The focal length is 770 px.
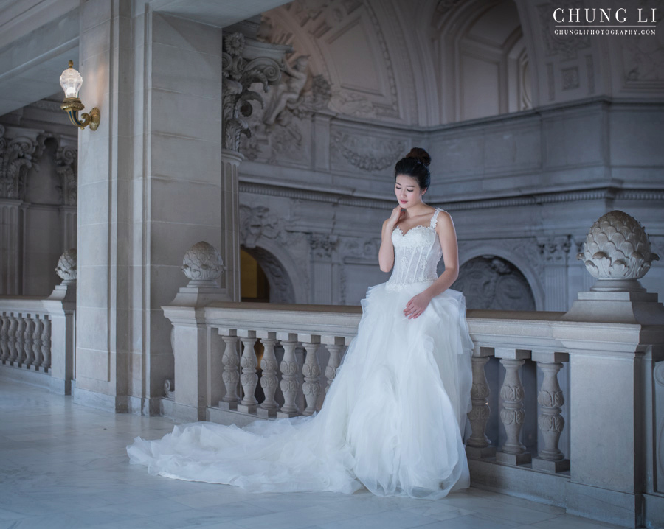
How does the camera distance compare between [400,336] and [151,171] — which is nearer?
[400,336]

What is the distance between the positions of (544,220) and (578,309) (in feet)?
41.6

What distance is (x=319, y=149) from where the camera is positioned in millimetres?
16844

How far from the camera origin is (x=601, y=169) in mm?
15289

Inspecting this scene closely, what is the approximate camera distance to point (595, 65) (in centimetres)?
1557

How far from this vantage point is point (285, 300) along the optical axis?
16359 millimetres

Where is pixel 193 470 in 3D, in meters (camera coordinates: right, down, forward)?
(-0.83, 1.24, 4.61)

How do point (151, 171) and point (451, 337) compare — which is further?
point (151, 171)

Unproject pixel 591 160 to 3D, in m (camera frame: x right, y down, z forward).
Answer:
(5.23, -2.09, 15.45)

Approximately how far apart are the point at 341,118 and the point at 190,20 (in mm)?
9703

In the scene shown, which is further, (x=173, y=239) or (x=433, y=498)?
(x=173, y=239)

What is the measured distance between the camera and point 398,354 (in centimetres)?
438

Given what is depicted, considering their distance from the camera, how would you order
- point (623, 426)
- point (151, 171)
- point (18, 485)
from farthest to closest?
point (151, 171) > point (18, 485) > point (623, 426)

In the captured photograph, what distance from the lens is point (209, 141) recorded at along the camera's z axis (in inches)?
304

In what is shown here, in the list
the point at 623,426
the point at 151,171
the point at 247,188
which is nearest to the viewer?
the point at 623,426

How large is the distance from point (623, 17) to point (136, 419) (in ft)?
43.0

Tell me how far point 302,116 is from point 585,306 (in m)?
13.1

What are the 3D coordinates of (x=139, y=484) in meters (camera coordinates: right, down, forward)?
(-1.14, 1.30, 4.53)

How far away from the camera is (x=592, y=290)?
13.0 feet

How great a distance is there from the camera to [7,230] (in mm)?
12648

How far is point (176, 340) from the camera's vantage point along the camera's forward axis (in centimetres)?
696

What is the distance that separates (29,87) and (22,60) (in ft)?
3.31

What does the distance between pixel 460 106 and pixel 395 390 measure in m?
15.2
